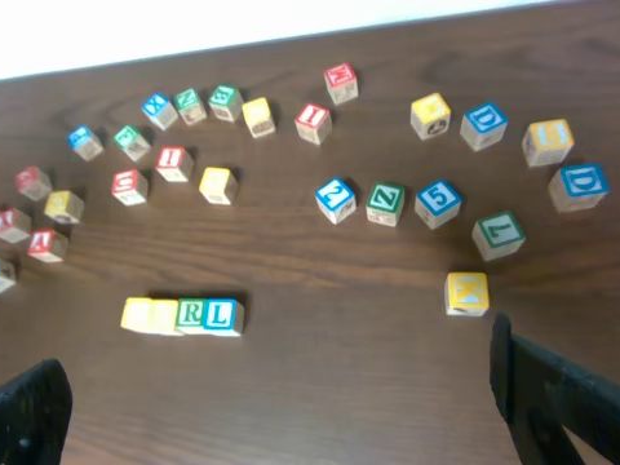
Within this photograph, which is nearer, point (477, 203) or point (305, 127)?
point (477, 203)

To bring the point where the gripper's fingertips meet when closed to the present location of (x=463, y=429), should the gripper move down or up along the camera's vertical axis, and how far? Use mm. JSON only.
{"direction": "down", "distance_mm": 126}

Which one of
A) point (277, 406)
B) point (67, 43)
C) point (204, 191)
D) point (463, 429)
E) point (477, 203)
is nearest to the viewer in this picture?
point (463, 429)

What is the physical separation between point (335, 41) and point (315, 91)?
0.274 feet

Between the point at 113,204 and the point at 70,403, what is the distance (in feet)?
1.541

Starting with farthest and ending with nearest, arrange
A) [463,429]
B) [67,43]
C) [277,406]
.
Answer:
1. [67,43]
2. [277,406]
3. [463,429]

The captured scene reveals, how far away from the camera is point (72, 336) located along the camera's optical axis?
1.464 feet

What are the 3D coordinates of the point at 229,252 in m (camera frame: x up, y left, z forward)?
(-0.022, 0.090, 0.455)

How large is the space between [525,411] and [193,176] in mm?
470

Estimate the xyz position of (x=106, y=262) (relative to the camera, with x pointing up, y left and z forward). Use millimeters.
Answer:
(-36, 243, 477)

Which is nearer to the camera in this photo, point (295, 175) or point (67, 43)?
point (295, 175)

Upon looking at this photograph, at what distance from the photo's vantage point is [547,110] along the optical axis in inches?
18.14

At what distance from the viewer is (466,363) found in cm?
37.3

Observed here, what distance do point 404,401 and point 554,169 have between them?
0.872 ft

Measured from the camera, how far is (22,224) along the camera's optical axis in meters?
0.504

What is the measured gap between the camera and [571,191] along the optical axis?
1.277ft

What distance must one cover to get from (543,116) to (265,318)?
355mm

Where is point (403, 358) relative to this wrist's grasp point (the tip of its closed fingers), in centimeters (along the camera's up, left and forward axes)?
(-7.8, -9.2, 28.9)

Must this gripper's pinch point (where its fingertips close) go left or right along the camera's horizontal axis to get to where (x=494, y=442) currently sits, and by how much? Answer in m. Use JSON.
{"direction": "right", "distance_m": 0.155}

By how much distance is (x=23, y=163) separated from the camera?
0.573 meters

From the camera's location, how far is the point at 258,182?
485 mm

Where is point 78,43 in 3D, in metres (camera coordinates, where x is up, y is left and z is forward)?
(0.288, 0.352, 0.599)

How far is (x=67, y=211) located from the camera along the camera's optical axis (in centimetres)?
48.8

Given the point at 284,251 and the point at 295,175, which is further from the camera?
the point at 295,175

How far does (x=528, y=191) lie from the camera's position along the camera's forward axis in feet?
1.402

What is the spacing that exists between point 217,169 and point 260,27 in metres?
0.234

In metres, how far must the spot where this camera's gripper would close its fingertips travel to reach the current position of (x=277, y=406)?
0.315
